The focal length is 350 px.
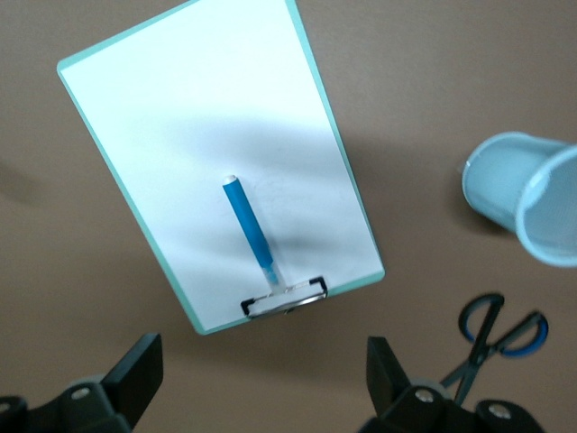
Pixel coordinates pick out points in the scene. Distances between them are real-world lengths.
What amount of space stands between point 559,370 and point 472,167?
27.7cm

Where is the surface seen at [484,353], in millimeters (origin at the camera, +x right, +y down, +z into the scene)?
(219, 153, 391)

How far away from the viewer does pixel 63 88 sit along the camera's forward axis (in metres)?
0.324

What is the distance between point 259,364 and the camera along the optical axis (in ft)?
1.358

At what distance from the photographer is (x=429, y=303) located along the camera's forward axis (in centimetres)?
38.0

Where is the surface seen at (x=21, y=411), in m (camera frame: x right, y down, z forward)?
(-0.079, 0.056, 0.101)

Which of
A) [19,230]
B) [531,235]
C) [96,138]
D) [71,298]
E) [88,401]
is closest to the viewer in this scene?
[88,401]

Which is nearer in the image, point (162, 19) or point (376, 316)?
point (162, 19)

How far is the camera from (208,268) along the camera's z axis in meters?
0.374

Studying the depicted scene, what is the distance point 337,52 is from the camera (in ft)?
1.004

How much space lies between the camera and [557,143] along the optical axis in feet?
0.854

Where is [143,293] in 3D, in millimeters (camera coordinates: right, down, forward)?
(-165, 85, 389)

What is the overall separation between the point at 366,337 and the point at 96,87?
378 mm

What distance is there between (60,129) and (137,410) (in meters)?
0.311

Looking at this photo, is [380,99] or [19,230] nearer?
[380,99]

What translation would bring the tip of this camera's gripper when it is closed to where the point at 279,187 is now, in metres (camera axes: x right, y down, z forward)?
(0.000, -0.090, 0.180)

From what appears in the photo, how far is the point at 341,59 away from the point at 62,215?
32.1 centimetres

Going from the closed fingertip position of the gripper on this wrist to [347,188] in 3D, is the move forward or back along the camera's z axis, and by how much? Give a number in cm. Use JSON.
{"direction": "forward", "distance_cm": 17.7}

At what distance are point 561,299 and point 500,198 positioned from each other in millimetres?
195

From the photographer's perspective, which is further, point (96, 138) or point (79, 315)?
point (79, 315)

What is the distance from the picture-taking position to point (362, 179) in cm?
34.0

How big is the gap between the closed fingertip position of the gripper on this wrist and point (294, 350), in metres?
0.260

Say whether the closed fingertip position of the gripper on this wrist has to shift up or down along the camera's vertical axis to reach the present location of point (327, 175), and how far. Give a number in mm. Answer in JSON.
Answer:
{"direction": "up", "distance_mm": 101}

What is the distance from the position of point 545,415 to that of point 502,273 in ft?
0.681

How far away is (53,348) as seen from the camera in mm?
417

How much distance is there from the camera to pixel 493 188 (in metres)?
0.280

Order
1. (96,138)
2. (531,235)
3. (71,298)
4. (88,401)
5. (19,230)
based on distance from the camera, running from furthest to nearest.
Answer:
1. (71,298)
2. (19,230)
3. (96,138)
4. (531,235)
5. (88,401)
